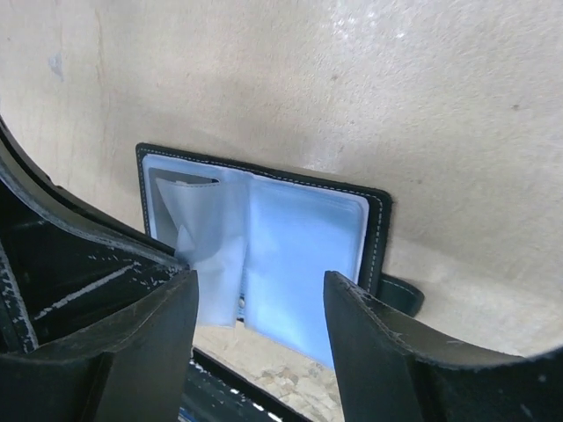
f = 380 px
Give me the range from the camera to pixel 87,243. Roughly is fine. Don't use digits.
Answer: sixteen centimetres
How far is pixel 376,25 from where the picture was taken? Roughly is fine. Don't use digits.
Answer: fifteen centimetres
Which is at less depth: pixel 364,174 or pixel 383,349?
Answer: pixel 383,349
